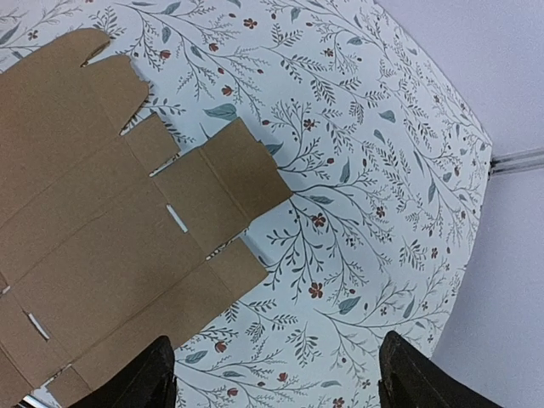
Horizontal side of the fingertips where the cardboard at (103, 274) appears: left
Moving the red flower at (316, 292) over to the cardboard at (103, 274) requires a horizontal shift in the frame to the left.
